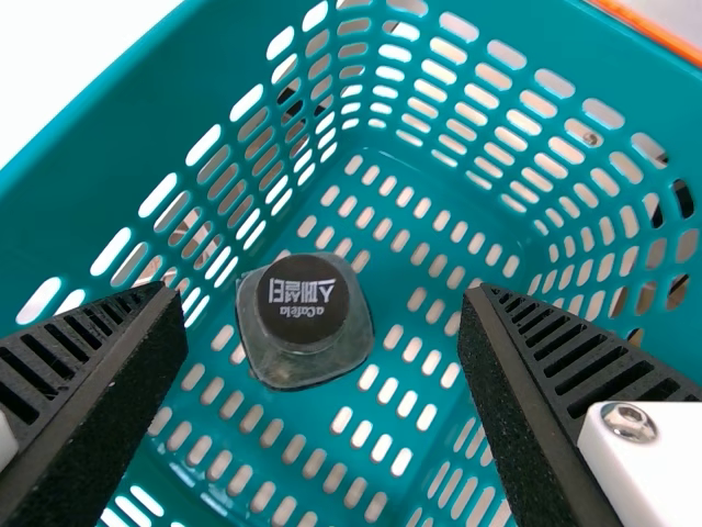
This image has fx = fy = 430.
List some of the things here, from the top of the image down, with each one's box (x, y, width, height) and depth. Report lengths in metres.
teal plastic basket: [0, 0, 702, 527]; 0.298 m
clear jar with black lid: [236, 253, 138, 137]; 0.172 m

